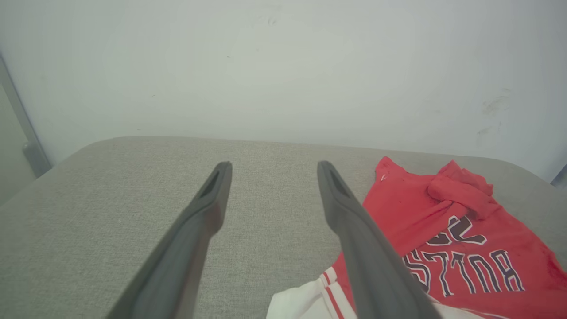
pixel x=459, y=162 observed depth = 51.4 cm
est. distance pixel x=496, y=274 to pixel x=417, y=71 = 54.8 cm
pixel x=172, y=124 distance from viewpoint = 65.7 cm
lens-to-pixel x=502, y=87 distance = 65.1 cm
